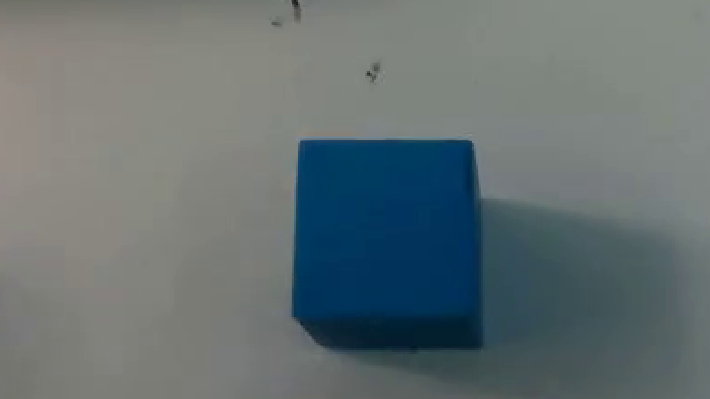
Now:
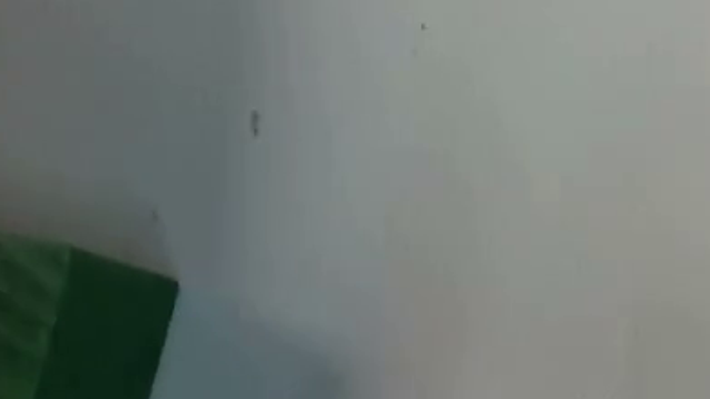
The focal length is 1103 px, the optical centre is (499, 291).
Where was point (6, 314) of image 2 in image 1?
out of view
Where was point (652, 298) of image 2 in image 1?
[193, 169]
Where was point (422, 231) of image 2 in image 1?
[5, 148]
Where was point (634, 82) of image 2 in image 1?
[163, 15]
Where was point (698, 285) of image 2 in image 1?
[226, 154]
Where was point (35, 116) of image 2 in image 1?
out of view
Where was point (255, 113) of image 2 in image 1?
out of view
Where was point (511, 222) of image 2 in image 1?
[77, 130]
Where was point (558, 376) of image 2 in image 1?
[125, 238]
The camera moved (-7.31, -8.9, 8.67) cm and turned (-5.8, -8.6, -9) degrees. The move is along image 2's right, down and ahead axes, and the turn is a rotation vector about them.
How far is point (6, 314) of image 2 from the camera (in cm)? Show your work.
Match in image 1: out of view, so can't triangulate
Depth ≈ 24.8 cm
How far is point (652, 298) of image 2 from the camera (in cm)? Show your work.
Match in image 1: (193, 169)
Lens distortion: small
Without the rotation = (193, 169) rotated by (5.8, 8.6, 9) degrees = (392, 26)
Parallax in y = 26 − 298 = -272 px
Pixels from centre = 26 − 291 = -265 px
Depth = (focal length × move down − pixels from centre × move ahead) ÷ parallax = (1103 × (-8.9) − (-265) × 8.67) ÷ (-272) = (-9816.7 − (-2297.55)) ÷ (-272) = -7519.15 ÷ (-272) = 27.6 cm
